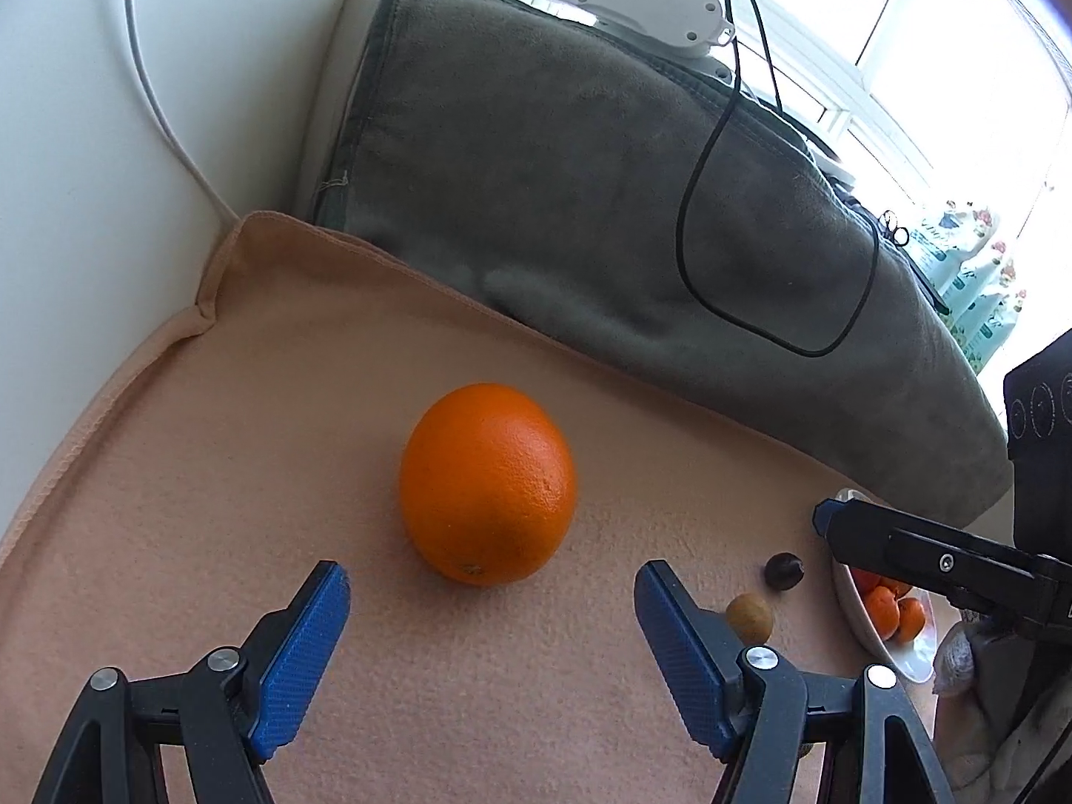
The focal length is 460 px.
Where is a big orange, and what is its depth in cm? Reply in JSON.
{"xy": [486, 476], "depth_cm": 13.8}
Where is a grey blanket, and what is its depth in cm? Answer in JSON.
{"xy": [520, 155], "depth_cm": 21.2}
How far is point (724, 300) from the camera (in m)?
0.24
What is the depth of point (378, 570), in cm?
15.5
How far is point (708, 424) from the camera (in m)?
0.30
